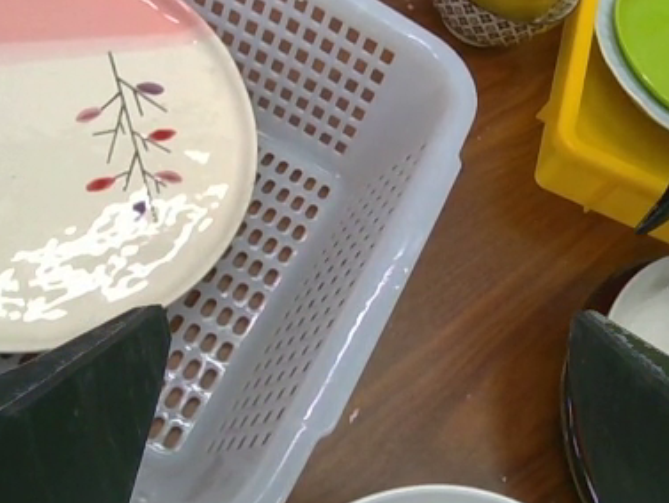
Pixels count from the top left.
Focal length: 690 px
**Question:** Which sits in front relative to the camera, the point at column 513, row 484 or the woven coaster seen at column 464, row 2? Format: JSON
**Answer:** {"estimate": "point at column 513, row 484"}

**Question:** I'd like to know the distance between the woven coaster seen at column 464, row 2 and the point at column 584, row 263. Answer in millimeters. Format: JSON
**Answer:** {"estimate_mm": 187}

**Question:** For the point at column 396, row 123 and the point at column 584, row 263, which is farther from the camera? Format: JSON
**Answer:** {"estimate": "point at column 584, row 263"}

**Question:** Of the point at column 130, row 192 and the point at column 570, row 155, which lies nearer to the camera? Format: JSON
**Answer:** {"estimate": "point at column 130, row 192"}

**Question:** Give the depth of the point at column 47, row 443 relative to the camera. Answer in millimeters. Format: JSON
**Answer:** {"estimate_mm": 103}

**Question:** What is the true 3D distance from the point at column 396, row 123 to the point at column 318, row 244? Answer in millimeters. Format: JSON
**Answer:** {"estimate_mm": 79}

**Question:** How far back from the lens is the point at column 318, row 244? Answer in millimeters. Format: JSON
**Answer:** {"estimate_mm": 387}

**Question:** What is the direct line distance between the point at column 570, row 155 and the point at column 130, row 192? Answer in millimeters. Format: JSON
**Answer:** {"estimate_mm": 245}

